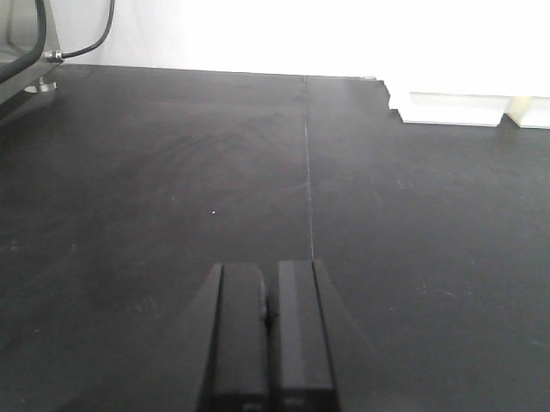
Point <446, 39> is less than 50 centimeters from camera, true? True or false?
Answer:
false
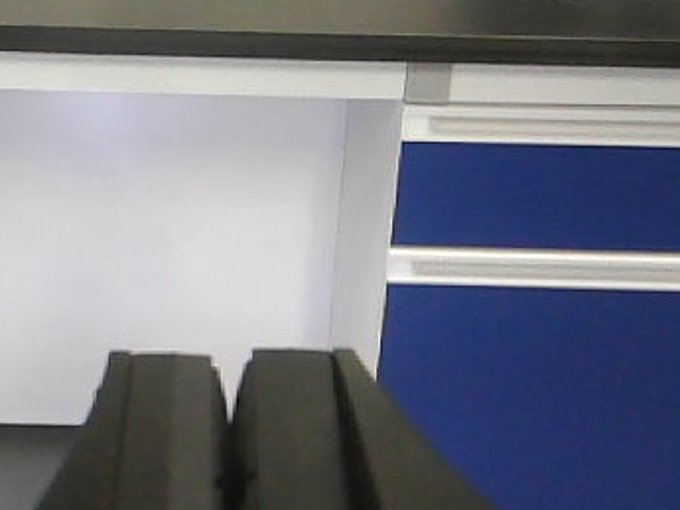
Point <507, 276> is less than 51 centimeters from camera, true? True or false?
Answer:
false
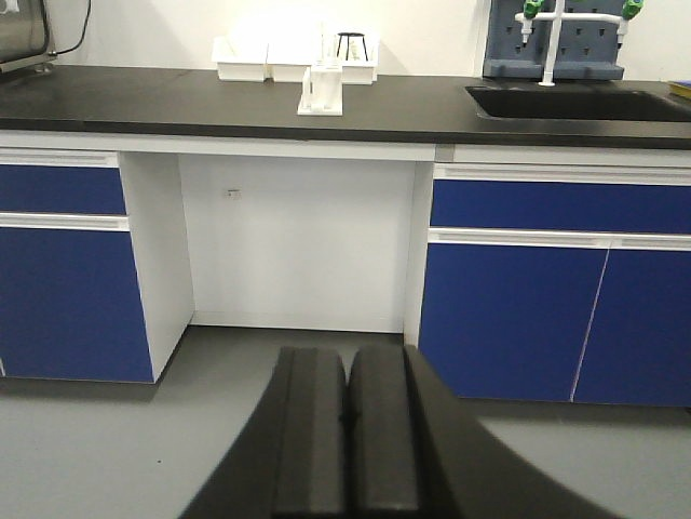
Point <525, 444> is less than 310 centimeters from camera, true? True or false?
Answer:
true
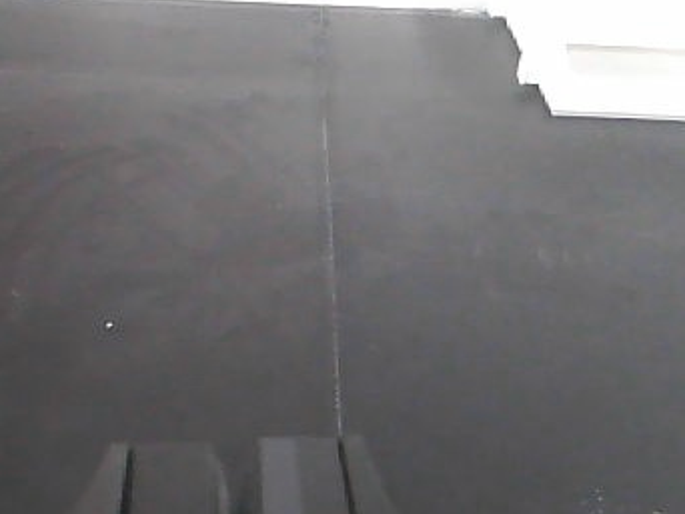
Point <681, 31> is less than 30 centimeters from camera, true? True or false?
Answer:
false
